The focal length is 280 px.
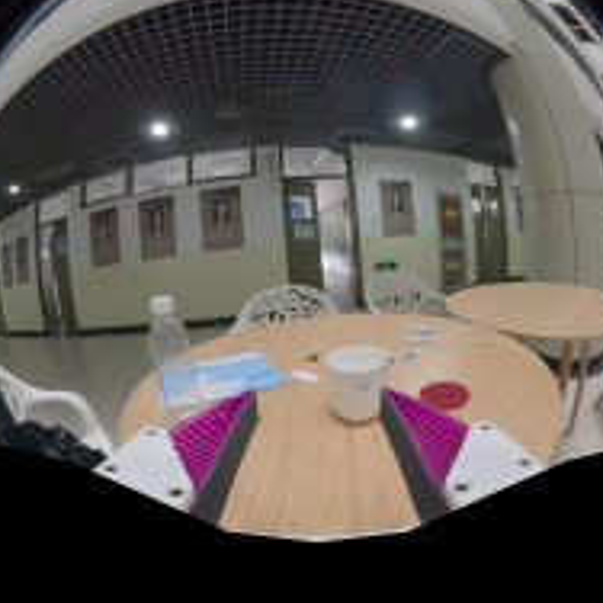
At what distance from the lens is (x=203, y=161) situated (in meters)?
3.49

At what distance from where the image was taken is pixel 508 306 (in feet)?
2.68

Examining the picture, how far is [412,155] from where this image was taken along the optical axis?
4013mm

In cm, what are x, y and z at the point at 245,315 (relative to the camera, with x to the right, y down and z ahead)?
(-29.2, 7.6, 143.8)

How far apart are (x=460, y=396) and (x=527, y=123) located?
223.3 centimetres

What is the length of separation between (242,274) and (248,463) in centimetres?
370.1

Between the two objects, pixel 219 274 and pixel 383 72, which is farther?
pixel 219 274

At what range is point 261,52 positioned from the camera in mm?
1412

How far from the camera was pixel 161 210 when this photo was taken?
3.50 m

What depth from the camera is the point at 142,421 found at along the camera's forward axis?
38.3cm

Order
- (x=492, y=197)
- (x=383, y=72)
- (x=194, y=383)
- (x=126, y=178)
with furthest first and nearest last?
(x=492, y=197) → (x=126, y=178) → (x=383, y=72) → (x=194, y=383)

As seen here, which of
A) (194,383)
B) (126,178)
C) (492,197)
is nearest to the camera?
(194,383)

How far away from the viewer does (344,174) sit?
405.5cm

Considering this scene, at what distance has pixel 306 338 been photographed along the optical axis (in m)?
0.78

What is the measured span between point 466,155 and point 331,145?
8.405ft

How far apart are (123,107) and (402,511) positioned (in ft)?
9.70

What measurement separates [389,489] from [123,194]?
4499 millimetres

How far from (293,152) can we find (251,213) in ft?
3.81

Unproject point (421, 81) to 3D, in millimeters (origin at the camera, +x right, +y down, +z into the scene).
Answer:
(1109, -2072, 1842)

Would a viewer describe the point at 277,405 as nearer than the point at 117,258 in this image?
Yes

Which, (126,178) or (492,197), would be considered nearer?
(126,178)

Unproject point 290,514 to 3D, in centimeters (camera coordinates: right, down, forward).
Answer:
(-1.5, 21.1, 21.5)

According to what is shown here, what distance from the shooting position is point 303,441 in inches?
13.50
